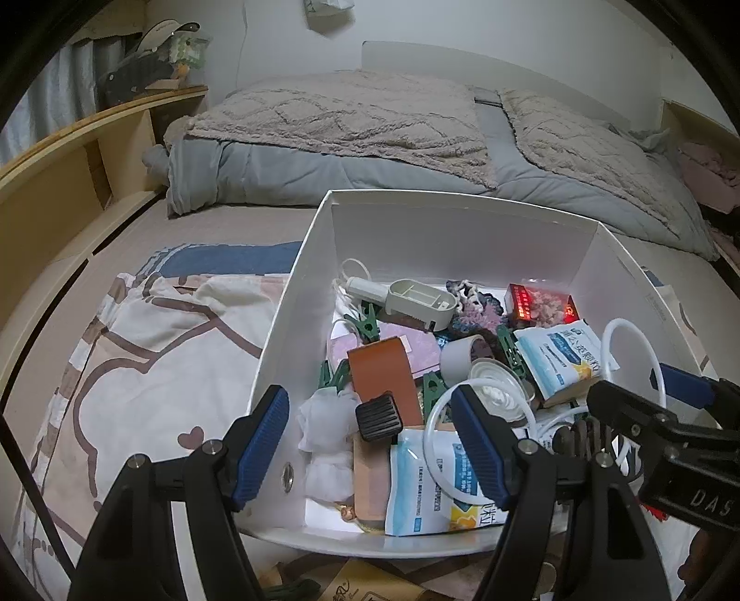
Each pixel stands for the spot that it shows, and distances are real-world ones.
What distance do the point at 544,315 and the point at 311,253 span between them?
0.726 ft

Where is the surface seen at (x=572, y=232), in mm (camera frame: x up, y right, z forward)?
(95, 229, 247)

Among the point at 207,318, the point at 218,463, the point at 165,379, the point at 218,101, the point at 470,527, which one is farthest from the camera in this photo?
the point at 218,101

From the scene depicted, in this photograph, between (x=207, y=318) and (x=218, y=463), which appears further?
(x=207, y=318)

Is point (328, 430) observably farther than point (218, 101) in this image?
No

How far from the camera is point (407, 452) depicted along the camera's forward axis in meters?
0.153

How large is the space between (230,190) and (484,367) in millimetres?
563

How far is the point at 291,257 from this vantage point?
350 millimetres

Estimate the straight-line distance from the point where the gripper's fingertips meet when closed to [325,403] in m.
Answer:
0.055

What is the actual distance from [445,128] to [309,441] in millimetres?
626

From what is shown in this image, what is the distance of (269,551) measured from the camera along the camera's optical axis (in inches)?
5.54

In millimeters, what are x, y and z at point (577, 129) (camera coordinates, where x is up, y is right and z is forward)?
(526, 589, 497)

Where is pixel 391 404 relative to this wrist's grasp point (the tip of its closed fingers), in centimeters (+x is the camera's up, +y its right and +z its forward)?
(-1.5, 1.4, 2.5)

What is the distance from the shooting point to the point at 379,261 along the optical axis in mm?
296

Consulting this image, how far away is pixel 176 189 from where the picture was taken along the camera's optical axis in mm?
452

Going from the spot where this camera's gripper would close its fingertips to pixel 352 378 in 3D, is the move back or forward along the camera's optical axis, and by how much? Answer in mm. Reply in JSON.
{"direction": "forward", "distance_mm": 81}

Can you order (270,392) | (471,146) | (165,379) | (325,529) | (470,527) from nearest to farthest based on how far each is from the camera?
(270,392), (470,527), (325,529), (165,379), (471,146)

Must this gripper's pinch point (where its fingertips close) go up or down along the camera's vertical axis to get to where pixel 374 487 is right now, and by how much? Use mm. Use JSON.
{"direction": "down", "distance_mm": 70}

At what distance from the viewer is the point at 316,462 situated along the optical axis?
17.3cm

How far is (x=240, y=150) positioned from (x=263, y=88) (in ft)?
0.725

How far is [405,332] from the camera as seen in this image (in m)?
0.254

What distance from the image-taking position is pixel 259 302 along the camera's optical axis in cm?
30.0

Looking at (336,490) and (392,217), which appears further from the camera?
(392,217)

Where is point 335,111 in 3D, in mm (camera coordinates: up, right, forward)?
(439, -68, 490)

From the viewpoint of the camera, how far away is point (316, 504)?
0.170 m

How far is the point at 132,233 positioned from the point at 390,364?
638mm

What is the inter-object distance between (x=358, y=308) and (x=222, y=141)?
0.487 m
